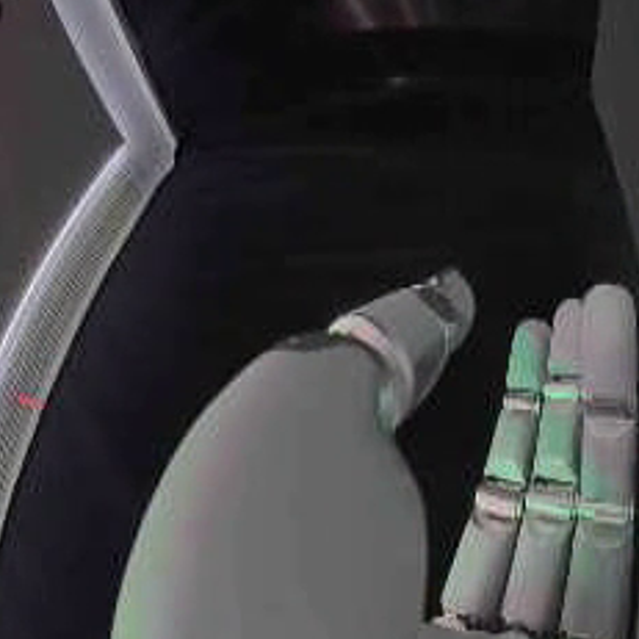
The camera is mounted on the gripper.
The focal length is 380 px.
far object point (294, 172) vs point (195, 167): point (195, 167)
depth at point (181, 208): 4.3 feet
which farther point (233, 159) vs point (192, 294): point (233, 159)
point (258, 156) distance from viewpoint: 4.2 feet
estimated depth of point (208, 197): 4.2 feet
